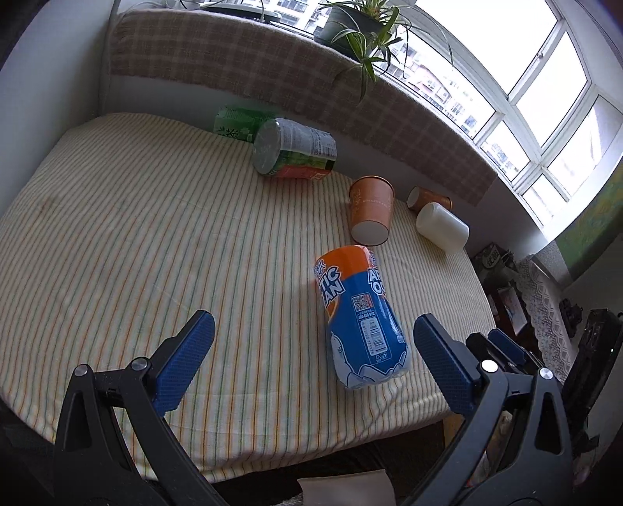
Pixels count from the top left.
How far from the camera would you say the point at (303, 115) is in mm? No need to be exact.

Roughly 384 mm from the viewpoint.

For the point at (170, 400) and the point at (300, 45), whose distance to the camera is larger?

The point at (300, 45) is the farther one.

How far do you reckon the point at (328, 380) is from the point at (174, 273) in mm? No need to be exact.

It comes to 172 mm.

Length of the straight line joining the point at (384, 93) and the point at (170, 400) in mm? No need to be exact.

I'd say 472 mm.

What's the distance from my viewpoint to the point at (384, 93) in mm? No need to be exact.

Its depth is about 351 mm.

Check: the point at (174, 273) nearer than 300 mm to camera? Write 1 for yes and 0 for no.

1

What's the camera depth reading for the point at (328, 380) in mm? No need to be exact.

It's about 197 mm away.

